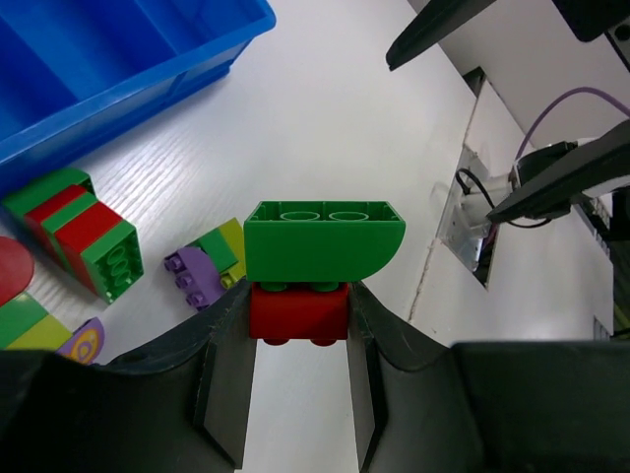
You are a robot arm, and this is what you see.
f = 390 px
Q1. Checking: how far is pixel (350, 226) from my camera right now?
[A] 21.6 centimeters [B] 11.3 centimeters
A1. [B] 11.3 centimeters

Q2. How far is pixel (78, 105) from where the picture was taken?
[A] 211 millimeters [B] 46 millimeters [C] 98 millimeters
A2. [A] 211 millimeters

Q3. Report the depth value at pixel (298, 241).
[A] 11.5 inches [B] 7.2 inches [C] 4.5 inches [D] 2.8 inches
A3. [C] 4.5 inches

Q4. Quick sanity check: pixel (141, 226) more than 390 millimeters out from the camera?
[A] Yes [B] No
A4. [B] No

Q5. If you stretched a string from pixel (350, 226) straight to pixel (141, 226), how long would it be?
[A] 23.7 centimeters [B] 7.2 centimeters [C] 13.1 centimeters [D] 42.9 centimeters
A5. [A] 23.7 centimeters

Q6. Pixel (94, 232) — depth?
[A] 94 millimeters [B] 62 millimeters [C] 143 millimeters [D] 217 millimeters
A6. [D] 217 millimeters

